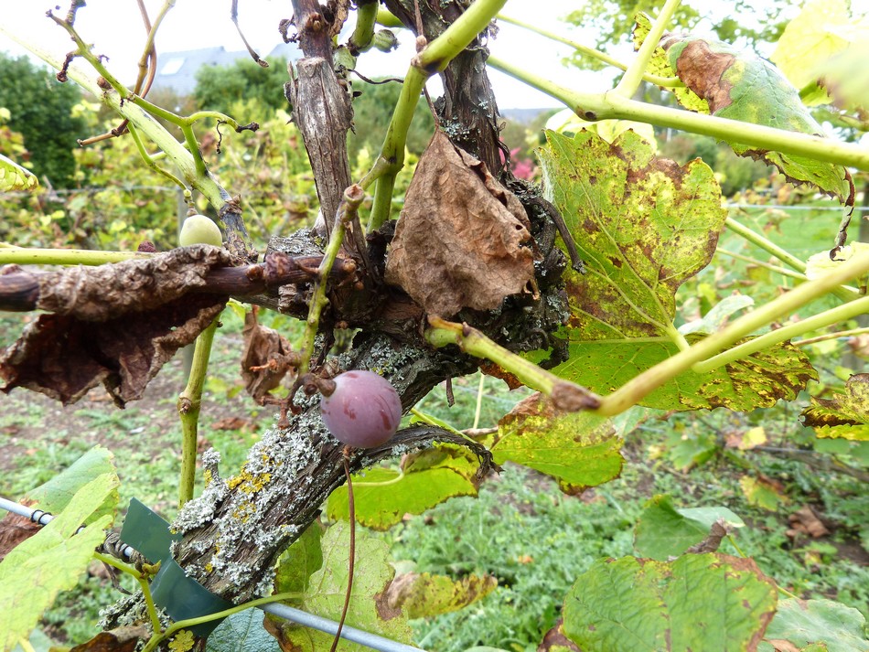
the point at [756, 84] camera distance ... 17 cm.
distance camera to the withered leaf near [459, 236] ... 15 cm.
point-to-point distance the purple grape near [361, 409]–the withered leaf near [459, 236] ... 4 cm.
the green grape leaf near [691, 385] vs the dried brown leaf near [128, 284] farther ... The green grape leaf.
the point at [529, 411] depth beyond the leaf with brown spots near [648, 272] ... 5 cm.
depth of the purple grape near [361, 409] ... 14 cm.
depth at the point at [661, 236] ... 18 cm.
depth reading for the point at [314, 438] ... 18 cm.
